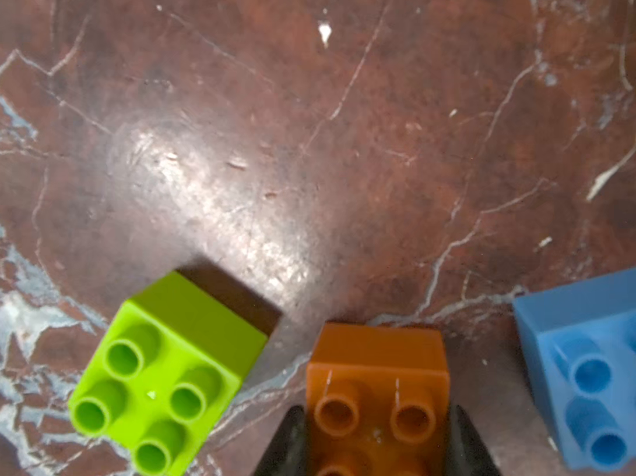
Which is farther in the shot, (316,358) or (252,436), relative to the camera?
(252,436)

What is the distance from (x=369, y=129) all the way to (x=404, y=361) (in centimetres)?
5.2

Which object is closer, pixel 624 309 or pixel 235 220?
pixel 624 309

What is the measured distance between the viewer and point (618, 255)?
90mm

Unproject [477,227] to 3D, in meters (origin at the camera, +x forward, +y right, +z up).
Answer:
(0.095, 0.040, 0.003)

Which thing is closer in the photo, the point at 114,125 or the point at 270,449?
the point at 270,449

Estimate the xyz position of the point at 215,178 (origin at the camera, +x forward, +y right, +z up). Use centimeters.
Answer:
(10.6, -2.6, 1.5)

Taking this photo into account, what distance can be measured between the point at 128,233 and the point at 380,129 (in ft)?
0.237

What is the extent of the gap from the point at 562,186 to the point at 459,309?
0.128 feet

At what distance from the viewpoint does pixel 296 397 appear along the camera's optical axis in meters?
0.117

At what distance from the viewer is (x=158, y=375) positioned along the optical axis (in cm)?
10.0

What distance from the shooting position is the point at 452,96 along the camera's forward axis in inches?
3.49

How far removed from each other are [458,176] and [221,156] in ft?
0.198

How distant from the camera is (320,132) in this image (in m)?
0.097

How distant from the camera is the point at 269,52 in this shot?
0.312 ft

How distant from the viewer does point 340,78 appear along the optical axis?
93mm

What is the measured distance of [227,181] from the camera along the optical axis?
0.346ft
